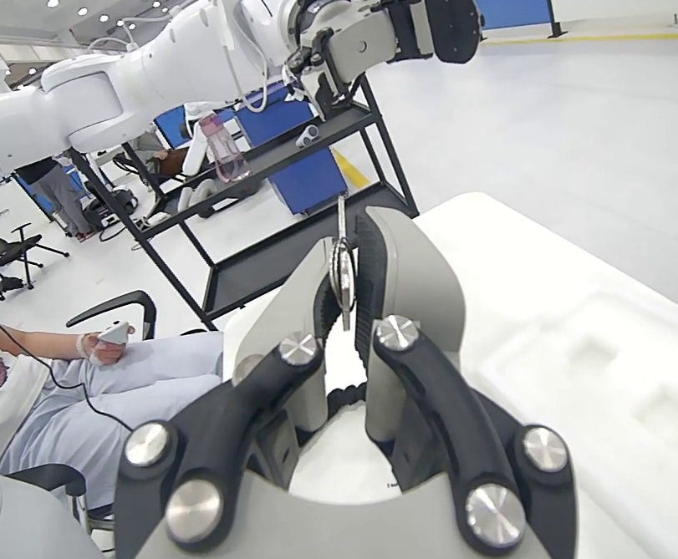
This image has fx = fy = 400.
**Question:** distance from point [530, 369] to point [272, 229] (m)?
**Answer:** 2.57

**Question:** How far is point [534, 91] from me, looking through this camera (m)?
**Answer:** 2.75

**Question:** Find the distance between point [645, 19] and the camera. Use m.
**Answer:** 2.96

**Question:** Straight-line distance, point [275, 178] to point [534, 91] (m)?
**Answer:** 2.03

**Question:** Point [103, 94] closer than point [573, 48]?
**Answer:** yes

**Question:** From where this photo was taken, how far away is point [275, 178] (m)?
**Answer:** 2.68

